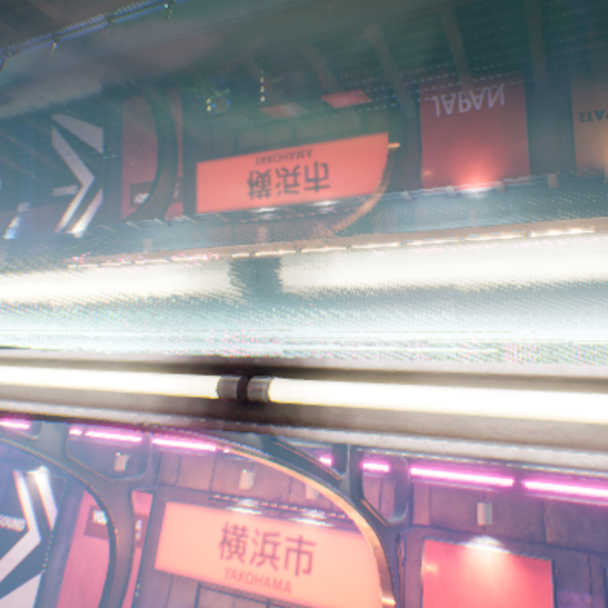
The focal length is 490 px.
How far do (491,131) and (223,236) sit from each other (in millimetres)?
13935

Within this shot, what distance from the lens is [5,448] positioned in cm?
1876

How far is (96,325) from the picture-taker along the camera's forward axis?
32.5 m

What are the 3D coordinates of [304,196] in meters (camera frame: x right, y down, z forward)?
(0.07, -3.71, 16.47)

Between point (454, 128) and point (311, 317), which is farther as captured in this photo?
point (311, 317)

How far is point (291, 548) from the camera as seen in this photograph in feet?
41.3

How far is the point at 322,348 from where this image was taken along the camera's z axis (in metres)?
37.2

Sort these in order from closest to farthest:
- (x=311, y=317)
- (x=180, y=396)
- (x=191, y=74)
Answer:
(x=180, y=396) → (x=191, y=74) → (x=311, y=317)

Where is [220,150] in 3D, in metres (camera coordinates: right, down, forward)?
(-2.74, -5.28, 16.61)

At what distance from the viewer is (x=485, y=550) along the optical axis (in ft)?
34.7

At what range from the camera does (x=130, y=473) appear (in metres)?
15.9

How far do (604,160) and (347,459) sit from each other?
33.7 feet

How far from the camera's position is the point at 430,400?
1552mm

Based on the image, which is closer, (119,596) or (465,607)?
(465,607)

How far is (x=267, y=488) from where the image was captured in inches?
533

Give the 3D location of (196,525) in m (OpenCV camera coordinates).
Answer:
(-2.65, 5.60, 14.02)

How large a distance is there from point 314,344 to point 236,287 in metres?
9.32

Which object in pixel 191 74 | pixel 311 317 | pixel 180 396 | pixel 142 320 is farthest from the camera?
pixel 142 320

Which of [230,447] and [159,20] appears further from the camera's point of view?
[159,20]

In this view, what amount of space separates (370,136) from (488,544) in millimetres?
10595

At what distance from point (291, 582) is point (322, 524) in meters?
1.44

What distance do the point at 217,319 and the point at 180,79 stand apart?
2996cm

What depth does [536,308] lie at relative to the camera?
3027 centimetres
